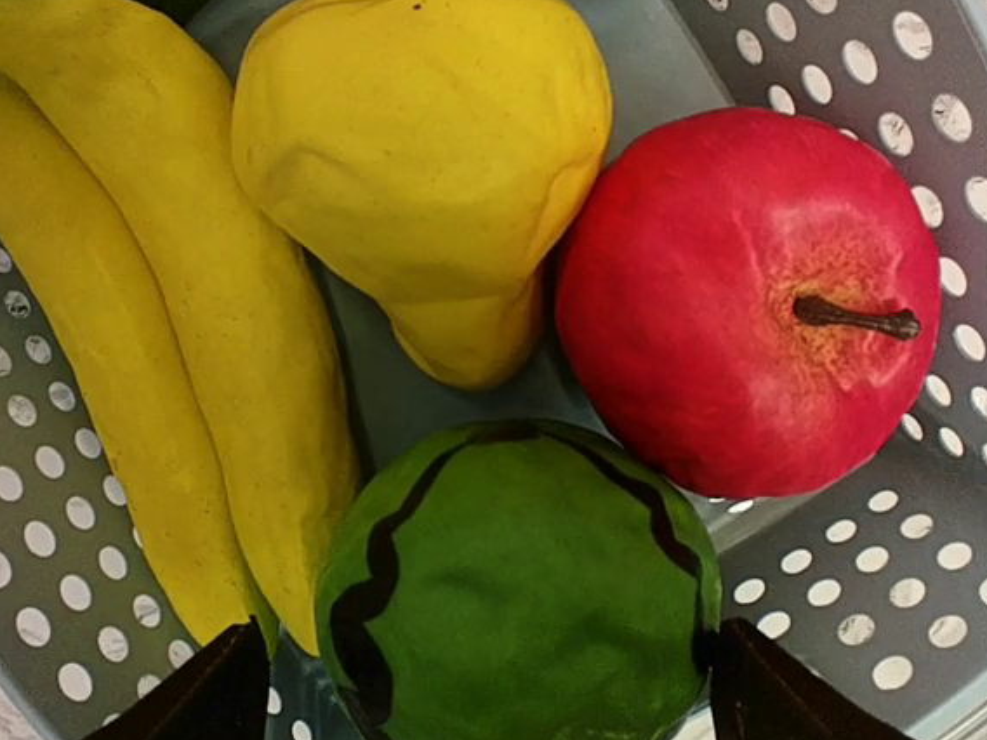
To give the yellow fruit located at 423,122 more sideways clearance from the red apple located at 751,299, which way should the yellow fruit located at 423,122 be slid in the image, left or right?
left
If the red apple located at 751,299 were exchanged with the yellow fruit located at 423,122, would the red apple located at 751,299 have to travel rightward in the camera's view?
no
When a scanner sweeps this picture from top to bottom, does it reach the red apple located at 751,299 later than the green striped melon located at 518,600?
no
